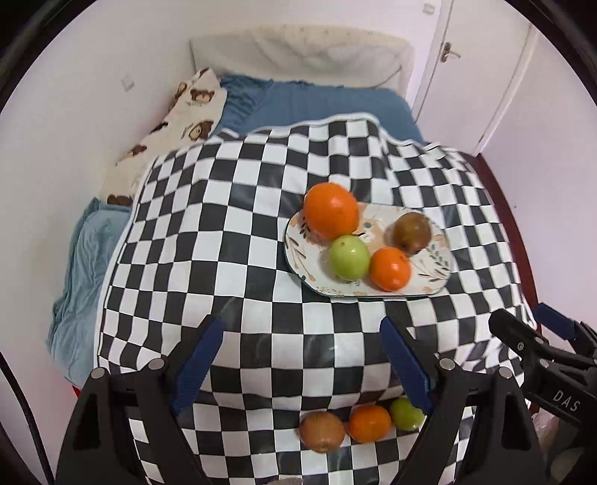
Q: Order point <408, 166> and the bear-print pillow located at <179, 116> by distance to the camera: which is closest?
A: Looks like point <408, 166>.
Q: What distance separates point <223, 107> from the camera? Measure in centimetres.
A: Looks like 107.9 cm.
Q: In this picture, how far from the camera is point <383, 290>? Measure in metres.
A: 0.301 m or so.
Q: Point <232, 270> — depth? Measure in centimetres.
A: Estimated at 27.9 cm.
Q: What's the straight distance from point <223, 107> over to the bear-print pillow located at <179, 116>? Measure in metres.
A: ~0.270 m
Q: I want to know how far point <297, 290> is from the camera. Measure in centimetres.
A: It's about 30.0 cm away.
